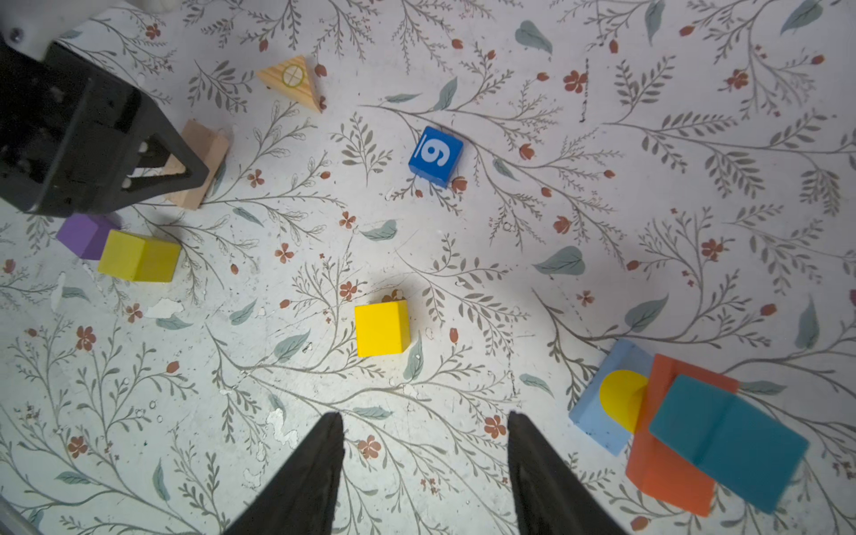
If you swept your gaze across the photo from one side edge to the other, which edge, left or right, should you start from to reach the wooden triangle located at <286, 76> as late as possible?
=> Right.
Of the two ends of the x-interval covering the wooden triangle and the light blue block located at <747, 450>, which, right or left, is set by the wooden triangle?
=> Left.
If a tag for the gripper must sit beside it facing the light blue block located at <747, 450>, should it go on the gripper's right or left side?
=> Right.
If the blue cube located at <435, 157> were moved to exactly where the light blue block located at <747, 450> is, would it look smaller in the photo?
=> No.
In pixel coordinates with the origin at the top-left and y increasing downward, which has the smaller y value: the glossy yellow block located at <381, 320> or the blue cube located at <435, 157>?
=> The blue cube.
